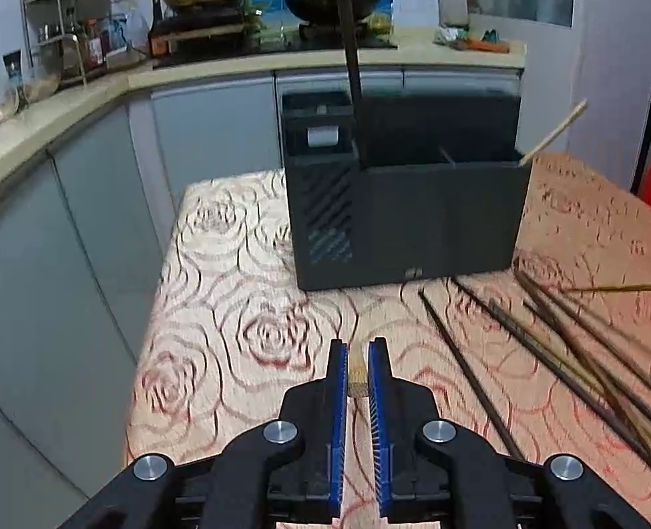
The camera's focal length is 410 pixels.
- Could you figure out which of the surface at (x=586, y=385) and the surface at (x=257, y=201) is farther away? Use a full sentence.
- Between the surface at (x=586, y=385) and the surface at (x=257, y=201), the more distant from the lens is the surface at (x=257, y=201).
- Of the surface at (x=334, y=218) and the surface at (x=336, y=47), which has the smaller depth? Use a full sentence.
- In the depth comparison of the surface at (x=334, y=218) and the surface at (x=336, y=47), the closer one is the surface at (x=334, y=218).
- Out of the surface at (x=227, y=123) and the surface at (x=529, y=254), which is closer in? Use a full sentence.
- Looking at the surface at (x=227, y=123) and the surface at (x=529, y=254), what sits nearer the lens is the surface at (x=529, y=254).
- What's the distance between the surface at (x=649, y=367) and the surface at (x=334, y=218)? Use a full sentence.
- The real-world distance between the surface at (x=649, y=367) and the surface at (x=334, y=218) is approximately 0.297 meters.
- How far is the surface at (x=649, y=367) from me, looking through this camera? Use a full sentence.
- By my estimate, the surface at (x=649, y=367) is 0.257 meters from the camera.
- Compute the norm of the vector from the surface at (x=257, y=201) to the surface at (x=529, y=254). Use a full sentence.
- The distance separating the surface at (x=257, y=201) and the surface at (x=529, y=254) is roughly 0.338 meters.
